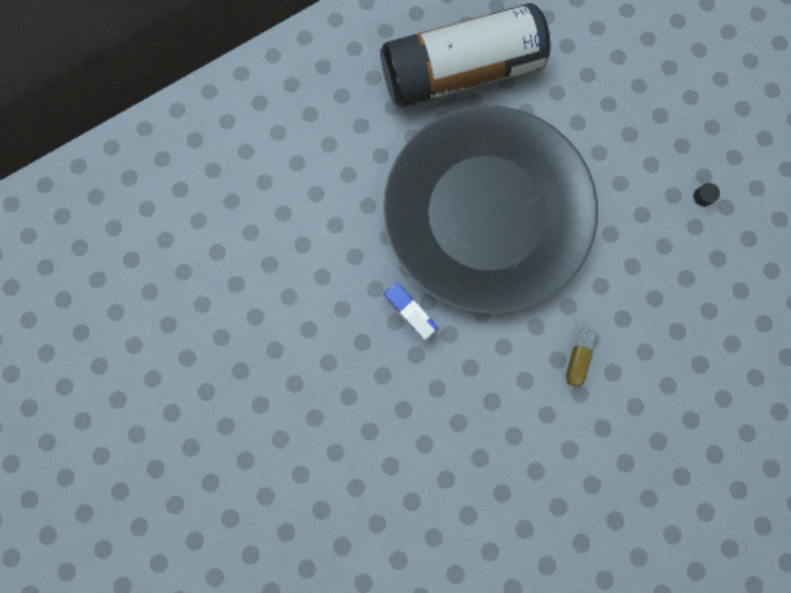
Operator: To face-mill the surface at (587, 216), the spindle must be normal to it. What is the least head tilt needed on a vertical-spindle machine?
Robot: 23 deg
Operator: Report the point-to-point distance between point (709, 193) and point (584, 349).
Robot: 0.171 m
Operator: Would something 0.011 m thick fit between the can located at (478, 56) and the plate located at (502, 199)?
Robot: Yes
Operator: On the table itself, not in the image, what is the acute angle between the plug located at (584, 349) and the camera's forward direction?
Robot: 18 deg
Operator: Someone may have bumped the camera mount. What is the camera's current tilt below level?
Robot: 81 deg
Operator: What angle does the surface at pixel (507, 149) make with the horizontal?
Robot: 24 deg
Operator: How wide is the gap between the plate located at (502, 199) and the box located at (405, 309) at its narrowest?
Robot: 0.010 m
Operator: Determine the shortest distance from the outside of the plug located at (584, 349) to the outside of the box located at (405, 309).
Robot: 0.110 m
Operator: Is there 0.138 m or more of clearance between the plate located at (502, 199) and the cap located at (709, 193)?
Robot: No
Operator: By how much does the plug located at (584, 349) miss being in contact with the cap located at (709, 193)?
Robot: 0.145 m
